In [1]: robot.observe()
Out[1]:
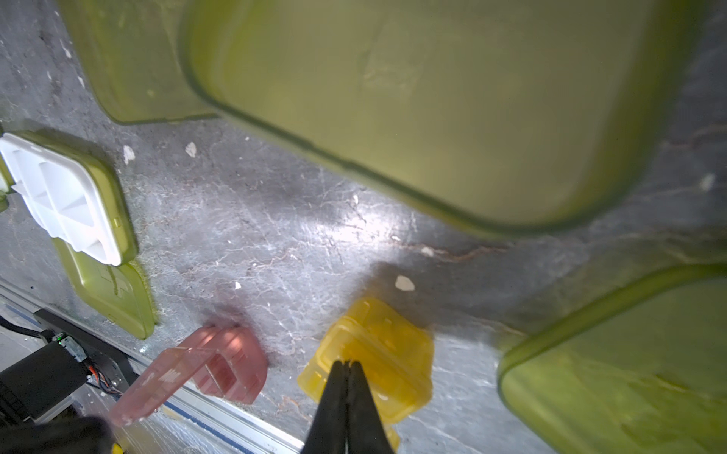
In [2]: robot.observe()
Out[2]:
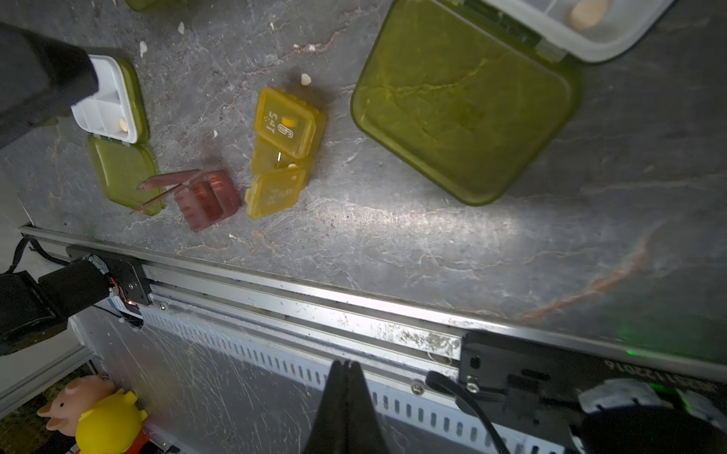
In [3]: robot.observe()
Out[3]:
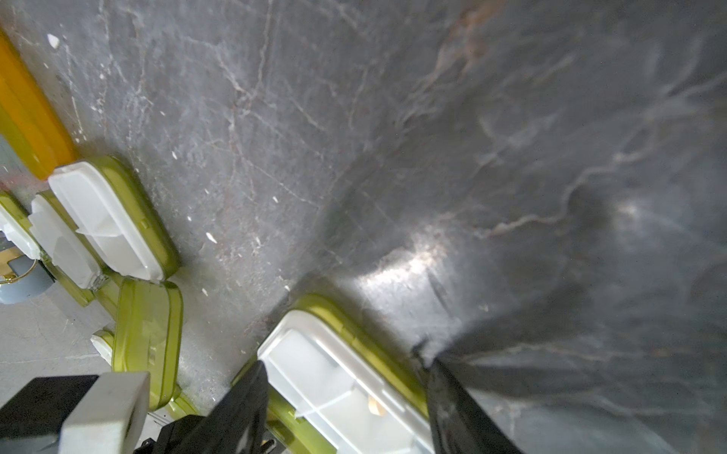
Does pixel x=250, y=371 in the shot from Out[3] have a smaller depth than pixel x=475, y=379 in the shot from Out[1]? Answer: yes
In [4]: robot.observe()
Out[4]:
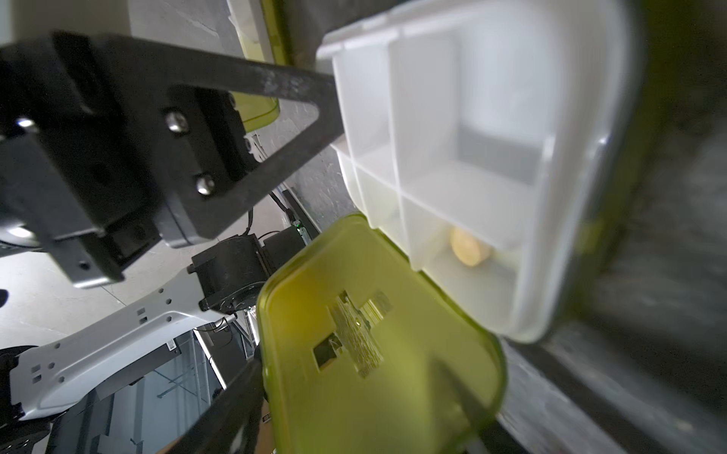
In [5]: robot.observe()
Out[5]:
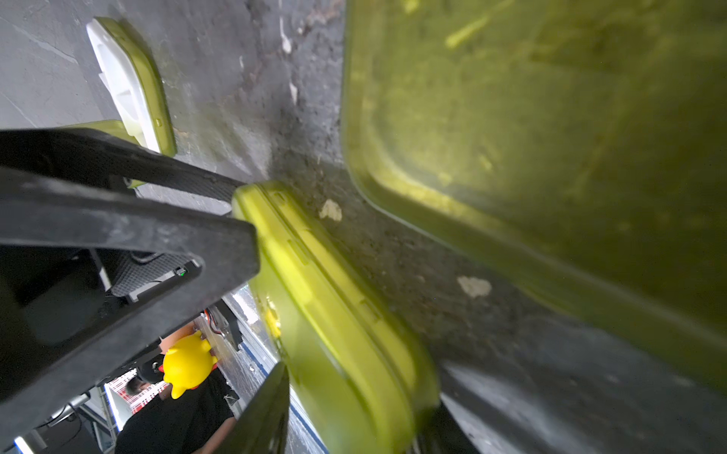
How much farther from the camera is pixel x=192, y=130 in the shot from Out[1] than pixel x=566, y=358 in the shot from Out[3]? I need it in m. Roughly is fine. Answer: 0.05 m
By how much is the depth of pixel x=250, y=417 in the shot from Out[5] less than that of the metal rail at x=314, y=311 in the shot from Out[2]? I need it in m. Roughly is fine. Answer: 0.18 m
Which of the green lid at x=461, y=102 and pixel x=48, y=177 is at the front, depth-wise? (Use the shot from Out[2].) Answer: the green lid at x=461, y=102
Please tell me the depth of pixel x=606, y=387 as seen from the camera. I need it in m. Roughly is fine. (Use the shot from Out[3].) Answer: 0.07 m
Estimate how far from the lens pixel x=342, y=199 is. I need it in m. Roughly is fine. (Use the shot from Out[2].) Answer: 0.19 m
